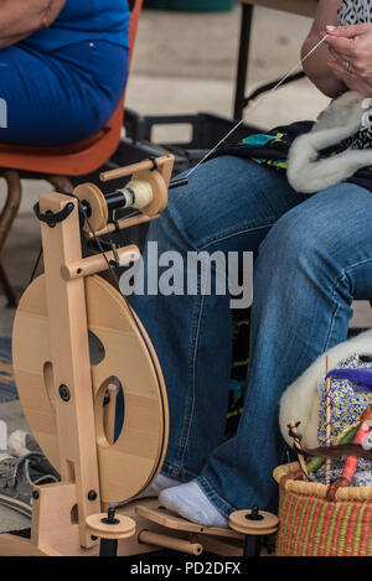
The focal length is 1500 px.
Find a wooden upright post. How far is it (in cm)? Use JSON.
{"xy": [70, 362], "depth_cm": 260.8}
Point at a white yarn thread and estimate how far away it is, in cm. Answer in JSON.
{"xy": [256, 105], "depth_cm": 314.1}
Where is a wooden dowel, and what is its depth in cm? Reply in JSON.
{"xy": [327, 419], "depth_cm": 255.2}
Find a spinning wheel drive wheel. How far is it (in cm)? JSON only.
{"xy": [107, 368], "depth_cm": 261.7}
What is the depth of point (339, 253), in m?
2.615
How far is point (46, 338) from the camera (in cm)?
270.0
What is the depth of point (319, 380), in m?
2.592
